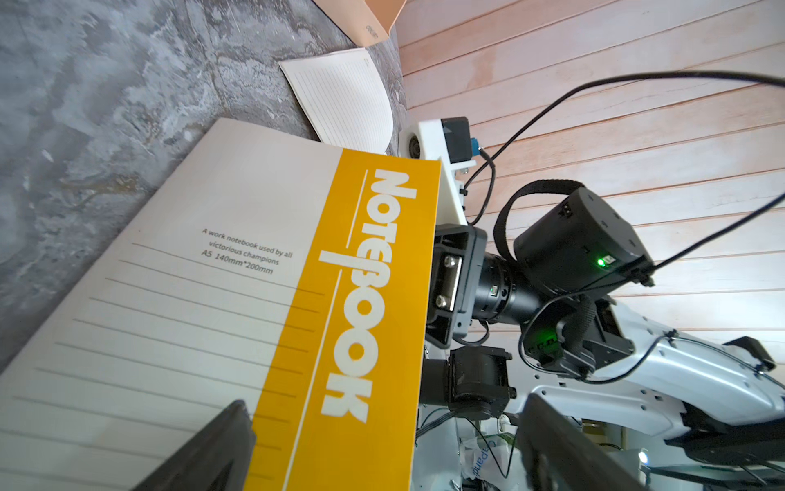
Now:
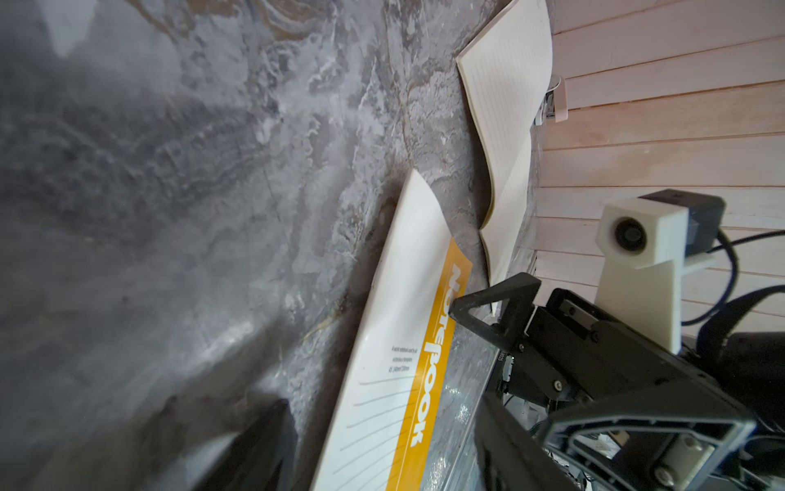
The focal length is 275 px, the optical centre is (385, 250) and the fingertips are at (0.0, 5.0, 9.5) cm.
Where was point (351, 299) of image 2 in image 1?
[143, 185]
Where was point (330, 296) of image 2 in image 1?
[109, 166]
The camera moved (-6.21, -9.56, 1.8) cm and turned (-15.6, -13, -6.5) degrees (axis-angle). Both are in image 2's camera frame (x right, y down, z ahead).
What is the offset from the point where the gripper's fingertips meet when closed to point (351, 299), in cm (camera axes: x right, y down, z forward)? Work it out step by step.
Same point in image 1: (143, 185)
Lens distortion: small
With the camera's turn undone = (143, 185) rotated by (15.6, 13, 6.5) degrees = (229, 92)
Parallax in y = 92 - 299 = -207 px
Pixels from centre = 92 - 250 = -158 px
Depth = (focal length * move down - pixels from centre * move ahead) / parallax = (275 * (-9.56) - (-158) * 1.8) / (-207) = (-2629 - (-284.4)) / (-207) = -2344.6 / (-207) = 11.3 cm
Right of the camera = (x - centre x) * depth / focal length = (351 - 385) * 11.3 / 275 = -1.4 cm
Down from the camera = (y - centre y) * depth / focal length = (299 - 250) * 11.3 / 275 = 2.0 cm
Offset = (right, down, depth) - fingertips = (-1.4, 2.0, 11.3) - (0.0, 5.0, 9.5) = (-1.4, -3.0, 1.8) cm
Between the fingers? no
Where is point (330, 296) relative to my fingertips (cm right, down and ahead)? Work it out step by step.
Same point in image 1: (109, 166)
Lens distortion: small
With the camera's turn undone = (109, 166) rotated by (15.6, 13, 6.5) degrees = (201, 72)
Parallax in y = 72 - 296 = -224 px
Pixels from centre = 72 - 250 = -178 px
Depth = (focal length * move down - pixels from centre * move ahead) / parallax = (275 * (-9.56) - (-178) * 1.8) / (-224) = (-2629 - (-320.4)) / (-224) = -2308.6 / (-224) = 10.3 cm
Right of the camera = (x - centre x) * depth / focal length = (330 - 385) * 10.3 / 275 = -2.1 cm
Down from the camera = (y - centre y) * depth / focal length = (296 - 250) * 10.3 / 275 = 1.7 cm
Offset = (right, down, depth) - fingertips = (-2.1, 1.7, 10.3) - (0.0, 5.0, 9.5) = (-2.1, -3.3, 0.8) cm
Between the fingers? no
